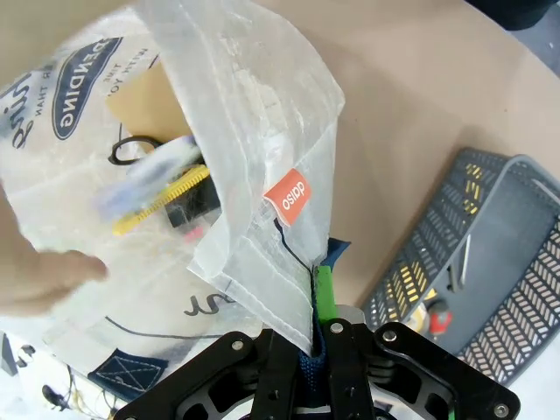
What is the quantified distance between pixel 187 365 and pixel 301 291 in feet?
0.159

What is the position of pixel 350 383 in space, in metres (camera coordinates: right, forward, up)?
(0.020, 0.077, -0.044)

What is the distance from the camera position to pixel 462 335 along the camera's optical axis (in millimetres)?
373

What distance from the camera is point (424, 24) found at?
0.280 m

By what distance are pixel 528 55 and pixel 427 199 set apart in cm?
23.5

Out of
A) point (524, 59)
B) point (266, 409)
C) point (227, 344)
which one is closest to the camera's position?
point (266, 409)

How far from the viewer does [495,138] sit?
303 millimetres

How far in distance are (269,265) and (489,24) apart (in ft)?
1.260

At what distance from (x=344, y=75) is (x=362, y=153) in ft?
0.290

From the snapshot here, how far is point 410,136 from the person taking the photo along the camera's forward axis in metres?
0.324

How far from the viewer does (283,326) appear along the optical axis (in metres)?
0.096

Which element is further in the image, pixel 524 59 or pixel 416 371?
pixel 524 59

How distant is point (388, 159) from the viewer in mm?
336

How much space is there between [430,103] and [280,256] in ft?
0.958

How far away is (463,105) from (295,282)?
31.3cm

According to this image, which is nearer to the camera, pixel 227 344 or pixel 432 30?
pixel 227 344

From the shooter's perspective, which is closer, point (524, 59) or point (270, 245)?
point (270, 245)

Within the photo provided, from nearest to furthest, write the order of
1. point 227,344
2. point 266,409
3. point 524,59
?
point 266,409 → point 227,344 → point 524,59

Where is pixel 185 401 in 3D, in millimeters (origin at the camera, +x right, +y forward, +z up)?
(-25, 76, -50)

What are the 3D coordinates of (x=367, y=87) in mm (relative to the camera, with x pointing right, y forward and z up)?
(100, 317, 143)

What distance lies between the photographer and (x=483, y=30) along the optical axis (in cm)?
26.6

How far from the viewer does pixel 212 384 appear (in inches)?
3.35

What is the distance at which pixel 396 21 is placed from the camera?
0.937ft
